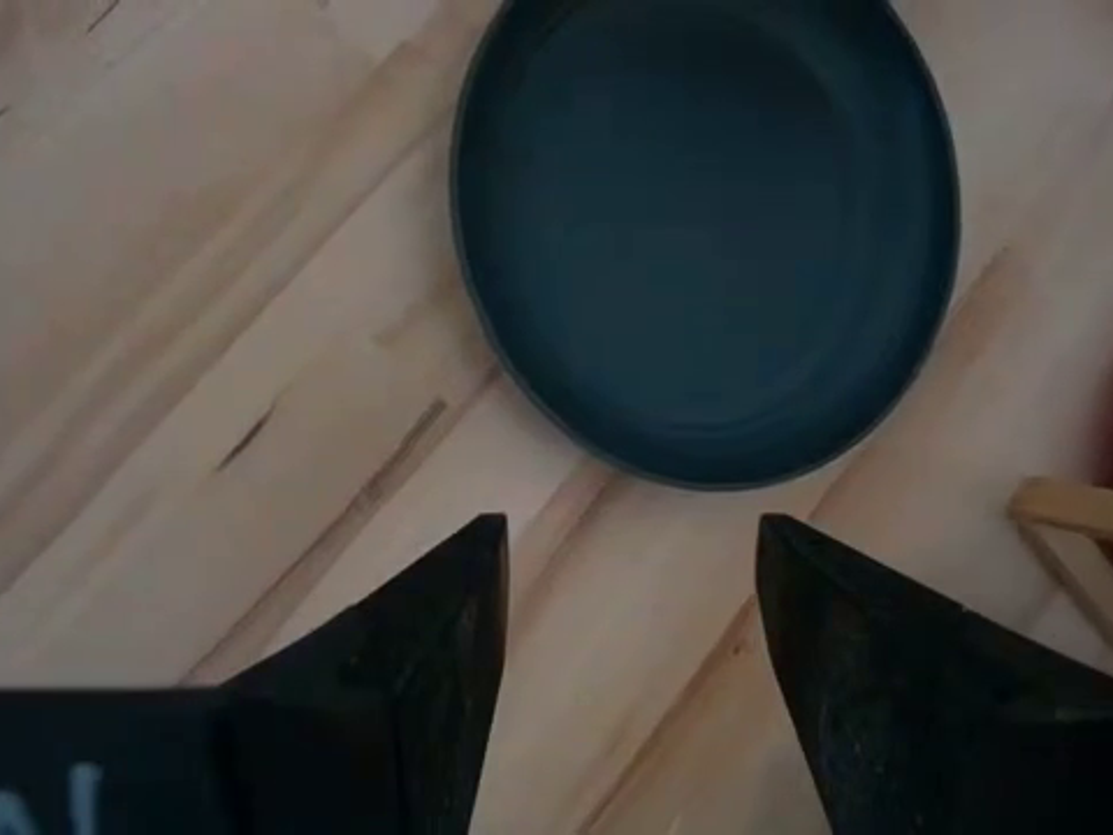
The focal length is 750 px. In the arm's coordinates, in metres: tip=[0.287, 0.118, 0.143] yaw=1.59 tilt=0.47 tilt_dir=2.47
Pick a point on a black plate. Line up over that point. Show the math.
Black plate: at (708, 184)
Where the gripper would land: (467, 484)
Gap right in the image ≈ 0.088 m
Gap up in the image ≈ 0.109 m
Image right, in the arm's axes = (cos(yaw), sin(yaw)) = (cos(1.59), sin(1.59)) = (-0.019, 1.000)
Image up, in the arm's axes = (-sin(yaw), cos(yaw)) = (-1.000, -0.019)
Move = gap right × image right + gap up × image up = 0.088 × (-0.019, 1.000) + 0.109 × (-1.000, -0.019) = (-0.111, 0.086) m
Target = tip + move = (0.287, 0.118) + (-0.111, 0.086) = (0.176, 0.204) m
Length of the move = √((-0.111)² + 0.086²) = 0.140 m
Lined up before the move (within 0.02 m)? 0.140 ≥ 0.02, so no
